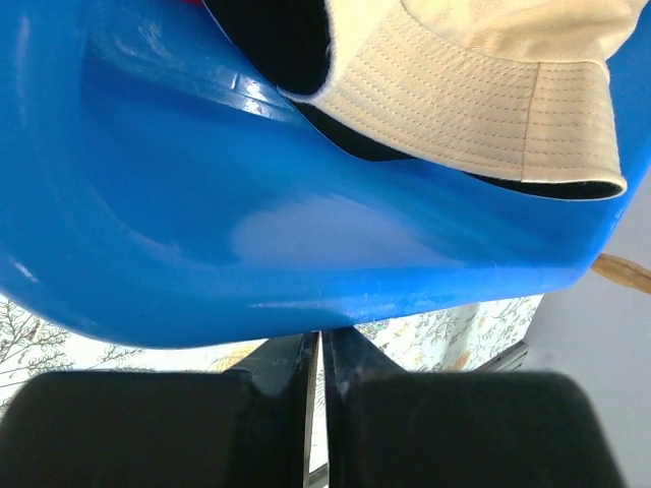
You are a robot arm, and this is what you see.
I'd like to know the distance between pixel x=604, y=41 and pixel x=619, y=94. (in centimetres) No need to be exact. approximately 5 cm
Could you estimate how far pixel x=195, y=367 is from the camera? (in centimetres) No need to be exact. approximately 24 cm
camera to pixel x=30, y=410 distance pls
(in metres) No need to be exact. approximately 0.03 m
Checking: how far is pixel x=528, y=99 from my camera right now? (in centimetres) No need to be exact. approximately 18 cm
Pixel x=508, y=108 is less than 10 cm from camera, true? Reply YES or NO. NO
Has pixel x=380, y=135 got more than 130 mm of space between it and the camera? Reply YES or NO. YES
